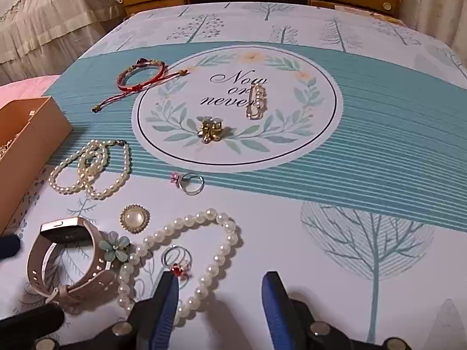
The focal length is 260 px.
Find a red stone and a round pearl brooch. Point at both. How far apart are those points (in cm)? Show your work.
Red stone: at (178, 260), depth ≈ 15.9 cm
Round pearl brooch: at (135, 218), depth ≈ 17.8 cm
Offset in the image plane ≈ 4.2 cm
Depth offset = 17.8 - 15.9 = 1.9 cm
Total distance = sqrt(offset in the image plane^2 + depth offset^2) = sqrt(4.2^2 + 1.9^2) = 4.6 cm
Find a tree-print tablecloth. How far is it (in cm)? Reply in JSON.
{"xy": [391, 279], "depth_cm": 13.1}
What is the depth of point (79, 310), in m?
0.150
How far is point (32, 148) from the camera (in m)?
0.209
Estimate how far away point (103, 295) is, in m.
0.153
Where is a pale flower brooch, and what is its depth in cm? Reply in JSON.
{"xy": [115, 247], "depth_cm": 16.1}
